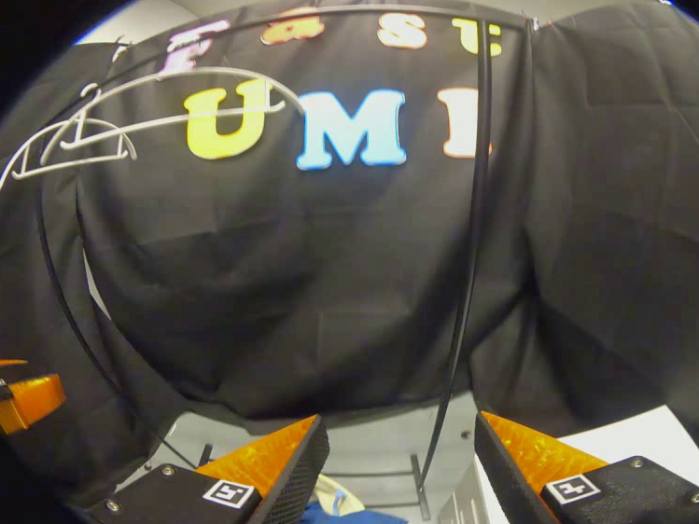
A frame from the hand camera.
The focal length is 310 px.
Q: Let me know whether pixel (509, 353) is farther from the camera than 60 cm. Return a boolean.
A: True
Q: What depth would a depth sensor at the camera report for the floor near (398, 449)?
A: Its depth is about 91.7 cm.
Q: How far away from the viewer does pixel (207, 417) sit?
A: Around 109.0 cm.
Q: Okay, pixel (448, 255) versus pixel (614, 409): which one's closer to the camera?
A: That's pixel (614, 409).
